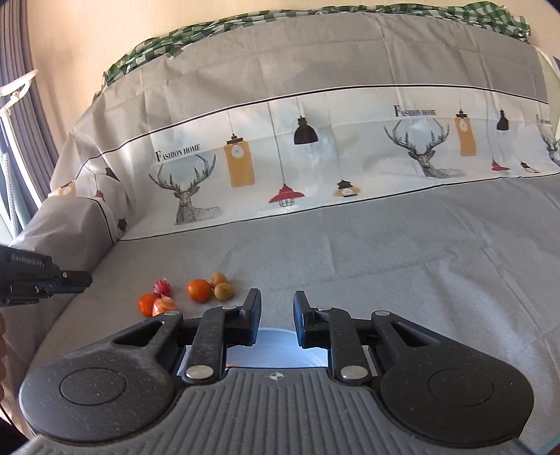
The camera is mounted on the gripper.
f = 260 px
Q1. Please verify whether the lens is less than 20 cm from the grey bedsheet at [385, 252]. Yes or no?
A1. no

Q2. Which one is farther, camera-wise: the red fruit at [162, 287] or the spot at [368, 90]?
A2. Ranking the red fruit at [162, 287] and the spot at [368, 90] by depth, the farther comes out as the spot at [368, 90].

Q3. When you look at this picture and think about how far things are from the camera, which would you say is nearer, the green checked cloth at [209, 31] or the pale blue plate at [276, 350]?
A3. Of the pale blue plate at [276, 350] and the green checked cloth at [209, 31], the one nearer the lens is the pale blue plate.

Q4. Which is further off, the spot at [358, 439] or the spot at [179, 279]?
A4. Between the spot at [358, 439] and the spot at [179, 279], the greater distance from the camera belongs to the spot at [179, 279].

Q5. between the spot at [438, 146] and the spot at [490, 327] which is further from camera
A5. Of the spot at [438, 146] and the spot at [490, 327], the one farther from the camera is the spot at [438, 146].

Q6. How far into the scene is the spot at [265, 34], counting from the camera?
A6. The spot at [265, 34] is at a depth of 50.6 cm.

